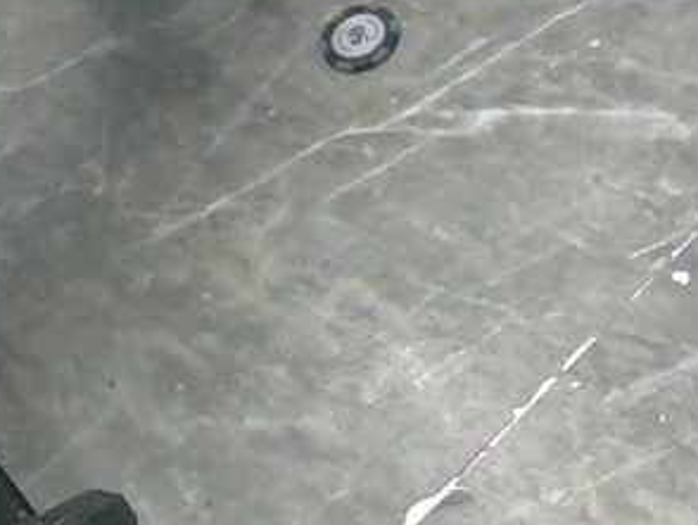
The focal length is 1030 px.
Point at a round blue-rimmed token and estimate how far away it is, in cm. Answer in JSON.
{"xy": [364, 34], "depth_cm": 50.1}
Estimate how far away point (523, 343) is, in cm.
41.8
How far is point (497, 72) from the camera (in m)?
0.48
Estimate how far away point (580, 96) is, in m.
0.46
